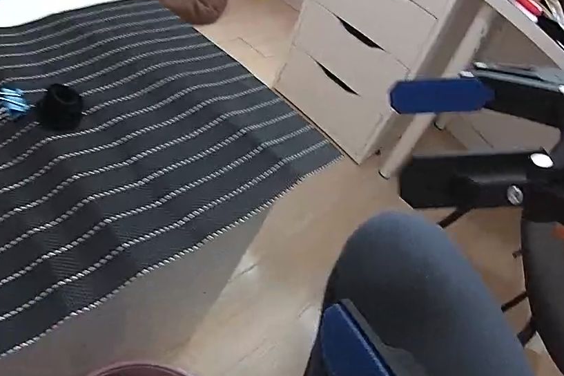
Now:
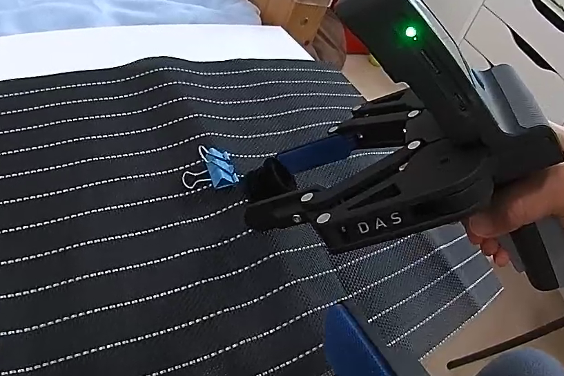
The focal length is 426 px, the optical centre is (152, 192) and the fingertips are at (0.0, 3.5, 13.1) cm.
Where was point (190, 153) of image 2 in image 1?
out of view
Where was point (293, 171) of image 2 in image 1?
[83, 92]
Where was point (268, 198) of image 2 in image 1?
[59, 122]
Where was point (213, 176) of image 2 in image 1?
[6, 111]
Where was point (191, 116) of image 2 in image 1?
out of view
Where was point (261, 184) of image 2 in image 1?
[49, 108]
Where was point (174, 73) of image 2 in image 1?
out of view
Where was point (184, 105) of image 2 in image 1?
out of view
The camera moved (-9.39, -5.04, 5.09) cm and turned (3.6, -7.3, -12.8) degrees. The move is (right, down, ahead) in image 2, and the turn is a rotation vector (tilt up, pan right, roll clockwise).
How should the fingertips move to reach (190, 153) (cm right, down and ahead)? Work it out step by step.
In image 1: out of view, so can't triangulate
Depth ≈ 28.7 cm
Right of the camera = (x - centre x) × depth / focal length = (190 - 152) × 28.7 / 426 = 2.6 cm
Down from the camera = (y - centre y) × depth / focal length = (153 - 192) × 28.7 / 426 = -2.6 cm
Offset = (right, down, depth) - fingertips = (2.6, -2.6, 28.7) - (0.0, 3.5, 13.1) = (2.6, -6.1, 15.6) cm
Is that point where the fingertips would close? no
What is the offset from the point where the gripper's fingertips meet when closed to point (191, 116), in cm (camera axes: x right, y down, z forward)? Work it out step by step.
In image 1: out of view, so can't triangulate
Depth ≈ 30.7 cm
Right of the camera = (x - centre x) × depth / focal length = (191 - 152) × 30.7 / 426 = 2.8 cm
Down from the camera = (y - centre y) × depth / focal length = (116 - 192) × 30.7 / 426 = -5.5 cm
Offset = (right, down, depth) - fingertips = (2.8, -5.5, 30.7) - (0.0, 3.5, 13.1) = (2.8, -9.0, 17.6) cm
Is that point where the fingertips would close? no
